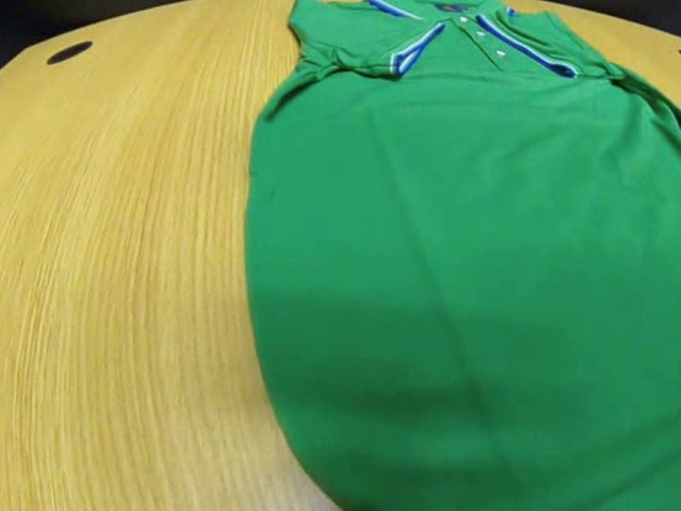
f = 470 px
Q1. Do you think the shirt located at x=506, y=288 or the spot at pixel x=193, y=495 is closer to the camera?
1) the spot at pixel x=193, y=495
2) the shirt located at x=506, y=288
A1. 1) the spot at pixel x=193, y=495

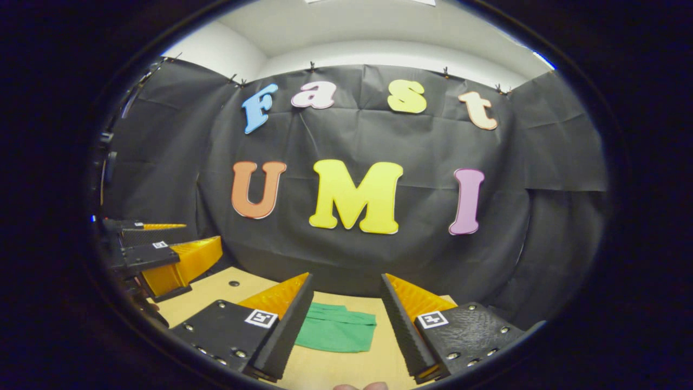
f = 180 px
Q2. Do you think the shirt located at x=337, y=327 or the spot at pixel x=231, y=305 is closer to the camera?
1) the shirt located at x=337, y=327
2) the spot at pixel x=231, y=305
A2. 2) the spot at pixel x=231, y=305

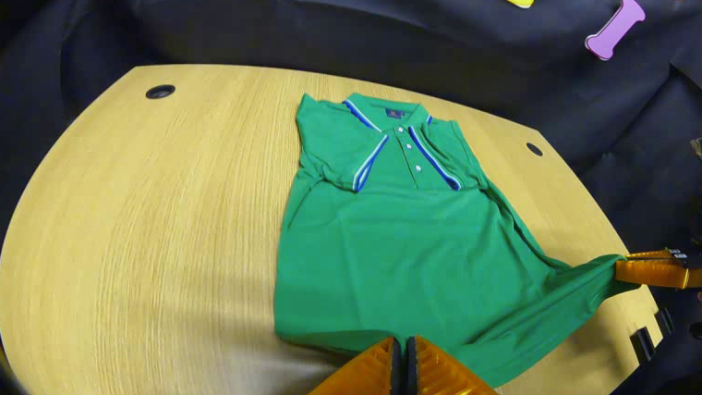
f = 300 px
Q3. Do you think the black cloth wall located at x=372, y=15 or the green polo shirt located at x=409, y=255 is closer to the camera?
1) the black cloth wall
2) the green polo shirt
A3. 2) the green polo shirt

